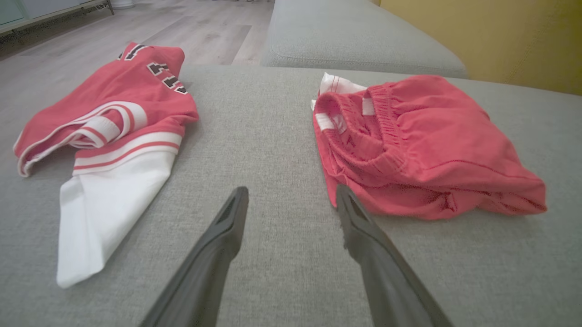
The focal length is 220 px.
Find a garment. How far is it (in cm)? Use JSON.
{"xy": [413, 146], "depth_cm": 16.9}
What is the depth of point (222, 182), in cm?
18.1
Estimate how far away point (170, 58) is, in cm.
27.6
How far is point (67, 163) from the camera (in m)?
0.197
